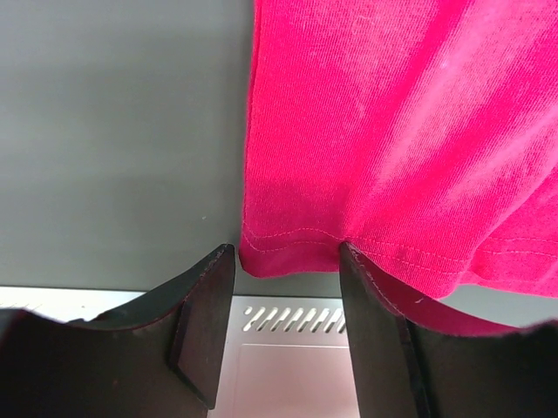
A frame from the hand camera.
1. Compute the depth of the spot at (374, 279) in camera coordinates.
Close to 10.2 cm.
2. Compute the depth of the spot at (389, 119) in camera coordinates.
Close to 10.7 cm.
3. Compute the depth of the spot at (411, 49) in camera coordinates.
Close to 9.5 cm.
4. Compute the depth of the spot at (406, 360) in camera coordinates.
Close to 6.5 cm.
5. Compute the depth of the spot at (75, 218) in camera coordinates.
Close to 14.3 cm.
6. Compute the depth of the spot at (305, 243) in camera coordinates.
Close to 13.9 cm.
